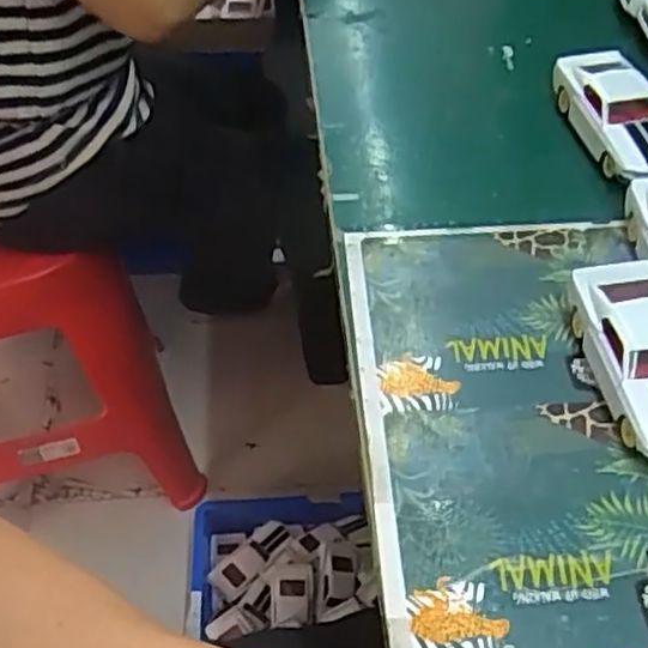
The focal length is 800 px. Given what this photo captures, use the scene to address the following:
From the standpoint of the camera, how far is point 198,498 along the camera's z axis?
1244 millimetres

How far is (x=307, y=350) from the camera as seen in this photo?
53.77 inches

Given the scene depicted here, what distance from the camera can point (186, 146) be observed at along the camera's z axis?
97.7 cm

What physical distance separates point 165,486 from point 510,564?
93.9 centimetres

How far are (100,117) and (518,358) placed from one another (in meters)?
0.56

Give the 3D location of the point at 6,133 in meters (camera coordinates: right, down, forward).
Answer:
(-0.309, -0.181, 0.816)

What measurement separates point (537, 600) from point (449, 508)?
6.2 centimetres

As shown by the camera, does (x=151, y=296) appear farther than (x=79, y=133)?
Yes

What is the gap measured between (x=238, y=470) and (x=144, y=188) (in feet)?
1.84

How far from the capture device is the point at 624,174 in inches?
21.34

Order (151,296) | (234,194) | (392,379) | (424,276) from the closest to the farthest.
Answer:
(392,379) → (424,276) → (234,194) → (151,296)

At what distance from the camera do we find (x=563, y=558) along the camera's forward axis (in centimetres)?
37.1

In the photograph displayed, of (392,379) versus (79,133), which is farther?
(79,133)

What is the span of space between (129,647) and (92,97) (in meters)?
0.66

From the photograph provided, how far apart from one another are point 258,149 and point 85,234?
292 mm

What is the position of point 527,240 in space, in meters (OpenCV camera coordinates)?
(0.132, -0.052, 0.529)

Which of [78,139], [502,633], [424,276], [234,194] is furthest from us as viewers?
[234,194]

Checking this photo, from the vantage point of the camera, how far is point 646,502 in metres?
0.39

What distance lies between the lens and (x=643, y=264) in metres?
0.47

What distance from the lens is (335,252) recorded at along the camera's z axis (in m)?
0.54

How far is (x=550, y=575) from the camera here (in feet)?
1.20

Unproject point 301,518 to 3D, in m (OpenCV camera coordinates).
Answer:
(-0.033, 0.291, 1.157)

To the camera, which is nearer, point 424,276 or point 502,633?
point 502,633
